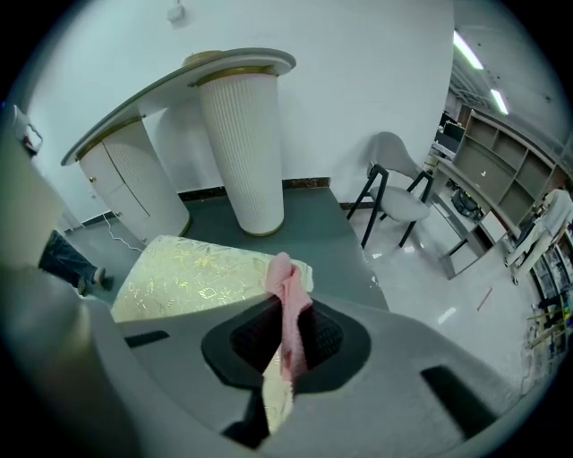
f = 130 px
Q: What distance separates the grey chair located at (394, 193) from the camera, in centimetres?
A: Roughly 78.9 cm
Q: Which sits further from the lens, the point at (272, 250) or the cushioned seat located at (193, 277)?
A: The point at (272, 250)
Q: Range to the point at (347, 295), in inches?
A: Roughly 20.6 in
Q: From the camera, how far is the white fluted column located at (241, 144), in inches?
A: Roughly 15.7 in
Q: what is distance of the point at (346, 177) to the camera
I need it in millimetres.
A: Roughly 1052 mm
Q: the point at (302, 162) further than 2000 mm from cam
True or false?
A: False
